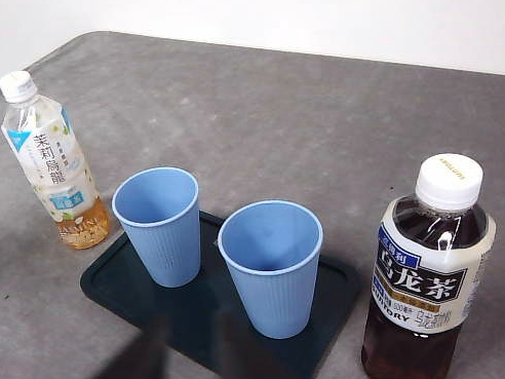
Q1. In this photo, which way should my eyes move to go from the blue cup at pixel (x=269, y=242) to the bottle at pixel (x=435, y=235), left or right?
A1. Right.

Q2. To shift a zoomed-in viewing window from the bottle at pixel (x=435, y=235) over to the blue cup, would the window move left or right?
A2. Left.

Q3. Suppose the left side of the image were blacked out. Would the part of the tray at pixel (x=116, y=281) be hidden?
A3. Yes.

